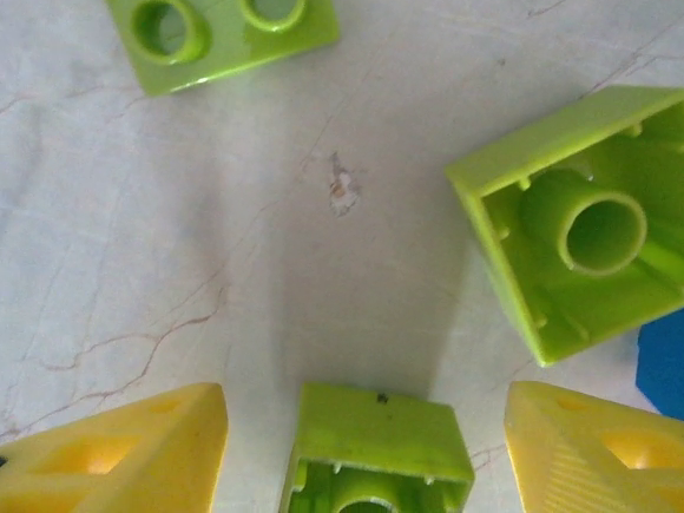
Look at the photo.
> Let me know the depth of the green brick at (374, 448). (in cm)
8.1 cm
